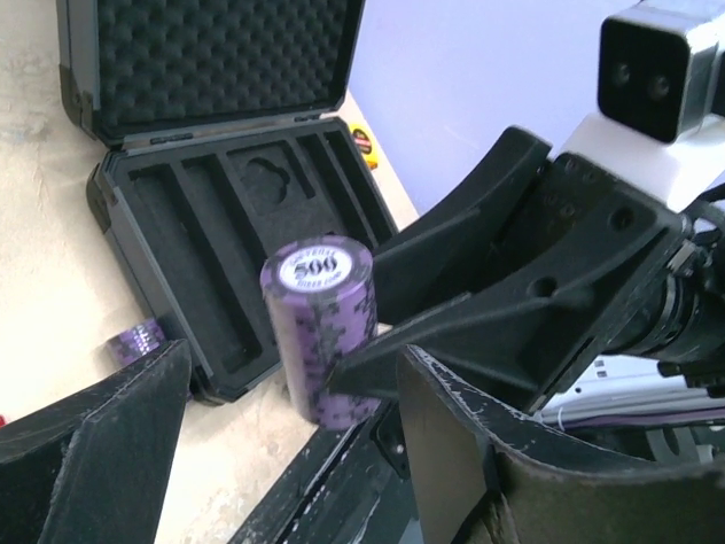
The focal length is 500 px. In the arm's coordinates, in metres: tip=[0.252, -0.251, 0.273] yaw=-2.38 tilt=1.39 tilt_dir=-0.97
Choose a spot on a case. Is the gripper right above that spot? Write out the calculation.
Case: pixel (204, 76)
Going straight down, the gripper lands at: (33, 448)
Error right in the image ≈ 0.039 m
Error up in the image ≈ 0.311 m
Image right, in the arm's axes = (cos(yaw), sin(yaw)) = (cos(-2.38), sin(-2.38)) = (-0.724, -0.690)
Image up, in the arm's axes = (-sin(yaw), cos(yaw)) = (0.690, -0.724)
Move = error right × image right + error up × image up = 0.039 × (-0.724, -0.690) + 0.311 × (0.690, -0.724) = (0.186, -0.252) m
Target = tip + move = (0.252, -0.251) + (0.186, -0.252) = (0.438, -0.503) m
Distance to move = √(0.186² + (-0.252)²) = 0.313 m
Lined up (within 0.02 m)? 0.313 ≥ 0.02, so no
